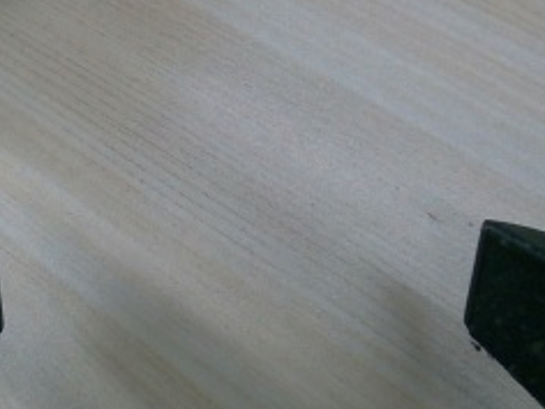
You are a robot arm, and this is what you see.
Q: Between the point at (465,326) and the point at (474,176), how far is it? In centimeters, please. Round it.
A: They're about 4 centimeters apart.
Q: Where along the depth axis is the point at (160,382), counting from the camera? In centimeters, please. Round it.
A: Around 12 centimeters.
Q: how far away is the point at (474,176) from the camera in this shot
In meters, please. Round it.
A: Somewhere near 0.14 meters.
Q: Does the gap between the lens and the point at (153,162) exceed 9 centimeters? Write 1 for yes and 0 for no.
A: 1
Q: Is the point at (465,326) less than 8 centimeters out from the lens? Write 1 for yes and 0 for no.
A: 0
